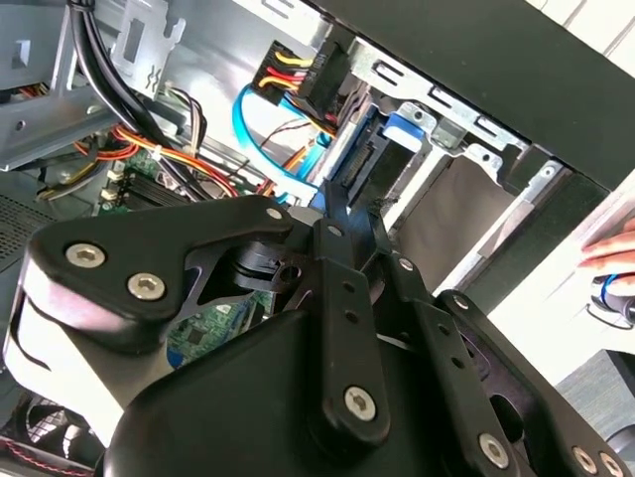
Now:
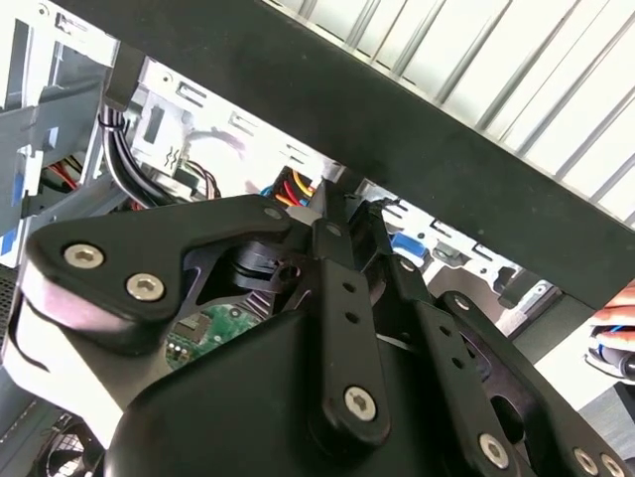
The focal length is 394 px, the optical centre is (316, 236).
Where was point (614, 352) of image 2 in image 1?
[617, 298]
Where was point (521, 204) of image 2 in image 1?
[528, 59]
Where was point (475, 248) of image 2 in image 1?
[477, 122]
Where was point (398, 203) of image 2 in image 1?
[392, 64]
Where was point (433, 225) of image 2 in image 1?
[431, 93]
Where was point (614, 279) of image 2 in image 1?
[630, 152]
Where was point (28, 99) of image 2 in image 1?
out of view
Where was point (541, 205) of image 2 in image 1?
[550, 59]
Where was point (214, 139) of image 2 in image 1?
[200, 71]
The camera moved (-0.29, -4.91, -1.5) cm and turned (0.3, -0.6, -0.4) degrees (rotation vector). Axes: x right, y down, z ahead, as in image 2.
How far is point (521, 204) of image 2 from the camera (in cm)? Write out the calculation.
Match in image 1: (528, 59)
Lens distortion: small
With the camera's turn undone = (528, 59) rotated by (-0.3, 0.6, 0.4) degrees = (534, 62)
Shift in y = 62 - 204 = -142 px
Pixels from centre = 62 - 236 = -174 px
Depth = (focal length * move down - pixels from centre * move ahead) / shift = (394 * (-4.91) - (-174) * (-1.5)) / (-142) = (-1934.54 - 261) / (-142) = -2195.54 / (-142) = 15.5 cm
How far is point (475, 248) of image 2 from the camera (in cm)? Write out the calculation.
Match in image 1: (477, 122)
Lens distortion: small
With the camera's turn undone = (477, 122) rotated by (-0.3, 0.6, 0.4) degrees = (482, 125)
Shift in y = 125 - 248 = -123 px
Pixels from centre = 125 - 236 = -111 px
Depth = (focal length * move down - pixels from centre * move ahead) / shift = (394 * (-4.91) - (-111) * (-1.5)) / (-123) = (-1934.54 - 166.5) / (-123) = -2101.04 / (-123) = 17.1 cm
